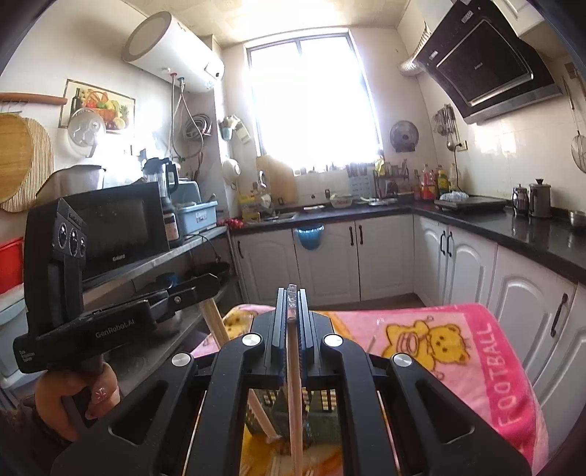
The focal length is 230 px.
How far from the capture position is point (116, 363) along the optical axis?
58.5cm

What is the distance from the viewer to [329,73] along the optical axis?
175.6 cm

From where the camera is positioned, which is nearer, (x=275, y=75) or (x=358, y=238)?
(x=358, y=238)

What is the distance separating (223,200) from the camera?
1740 mm

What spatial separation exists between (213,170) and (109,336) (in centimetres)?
180.4

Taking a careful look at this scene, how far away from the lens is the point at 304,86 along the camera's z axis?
1.82 meters

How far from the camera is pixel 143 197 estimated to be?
0.63 meters

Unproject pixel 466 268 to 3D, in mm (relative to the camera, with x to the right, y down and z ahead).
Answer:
(770, 123, 760)

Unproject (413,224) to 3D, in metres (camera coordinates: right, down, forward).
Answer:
(0.816, -0.108, 1.344)

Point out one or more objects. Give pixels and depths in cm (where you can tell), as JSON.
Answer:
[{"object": "dark grey mesh utensil holder", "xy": [323, 426]}, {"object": "microwave", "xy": [121, 227], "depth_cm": 56.6}]

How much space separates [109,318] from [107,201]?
0.66 metres

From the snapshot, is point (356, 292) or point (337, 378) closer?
point (337, 378)

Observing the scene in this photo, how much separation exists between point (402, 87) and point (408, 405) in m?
2.38

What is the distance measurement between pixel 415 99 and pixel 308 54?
1.18m

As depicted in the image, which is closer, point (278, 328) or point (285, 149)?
point (278, 328)

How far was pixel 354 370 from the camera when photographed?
0.205ft

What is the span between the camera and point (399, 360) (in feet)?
0.21

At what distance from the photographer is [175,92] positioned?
4.093 feet
